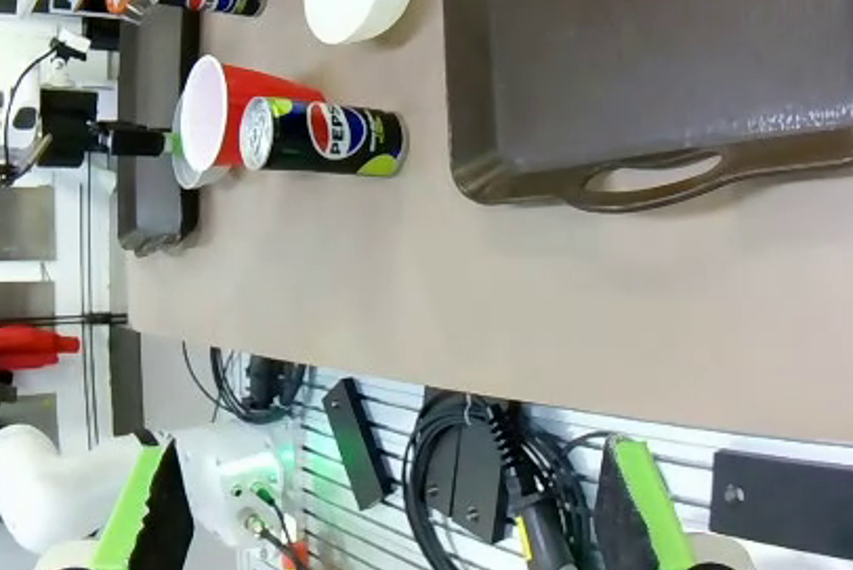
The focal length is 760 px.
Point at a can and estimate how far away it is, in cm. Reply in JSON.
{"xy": [290, 135], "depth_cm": 51.0}
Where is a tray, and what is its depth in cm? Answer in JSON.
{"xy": [662, 1], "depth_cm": 37.5}
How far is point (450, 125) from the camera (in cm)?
48.2
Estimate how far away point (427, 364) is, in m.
0.552
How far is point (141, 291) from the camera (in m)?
1.111
